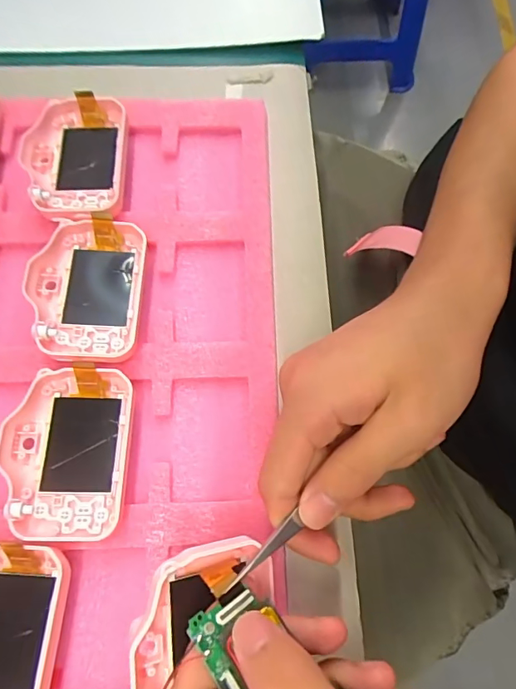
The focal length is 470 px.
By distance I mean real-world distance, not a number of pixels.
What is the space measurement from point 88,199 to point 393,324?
200 mm

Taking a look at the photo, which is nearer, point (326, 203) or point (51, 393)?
point (51, 393)

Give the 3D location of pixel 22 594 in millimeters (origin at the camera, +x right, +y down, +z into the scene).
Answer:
(-110, 117, 220)

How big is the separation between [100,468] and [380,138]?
1.389 m

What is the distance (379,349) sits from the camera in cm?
19.7

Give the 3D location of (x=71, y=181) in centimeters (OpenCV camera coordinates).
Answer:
(-11.5, -10.0, 29.7)

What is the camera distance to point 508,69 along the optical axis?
0.318m

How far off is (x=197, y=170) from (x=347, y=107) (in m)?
1.118

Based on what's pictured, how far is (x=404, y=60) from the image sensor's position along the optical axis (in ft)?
3.985

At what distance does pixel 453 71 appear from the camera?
1365 mm

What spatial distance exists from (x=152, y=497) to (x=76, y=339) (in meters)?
0.095

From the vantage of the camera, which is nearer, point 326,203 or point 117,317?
point 117,317

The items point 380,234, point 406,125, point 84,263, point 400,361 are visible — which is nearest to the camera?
point 400,361

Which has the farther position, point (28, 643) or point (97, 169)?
point (97, 169)

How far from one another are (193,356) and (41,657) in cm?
15.6

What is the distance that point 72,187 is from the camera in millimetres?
295

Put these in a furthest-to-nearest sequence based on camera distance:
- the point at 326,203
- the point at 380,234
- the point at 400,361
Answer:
1. the point at 326,203
2. the point at 380,234
3. the point at 400,361

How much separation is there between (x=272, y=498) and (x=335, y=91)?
1.251m

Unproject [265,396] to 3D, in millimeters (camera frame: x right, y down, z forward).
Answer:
(4, 29, 257)

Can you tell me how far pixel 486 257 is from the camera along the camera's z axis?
22.7 cm

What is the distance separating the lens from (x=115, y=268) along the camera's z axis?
27.9cm

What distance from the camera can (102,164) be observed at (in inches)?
11.79

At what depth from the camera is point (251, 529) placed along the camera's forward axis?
0.236m
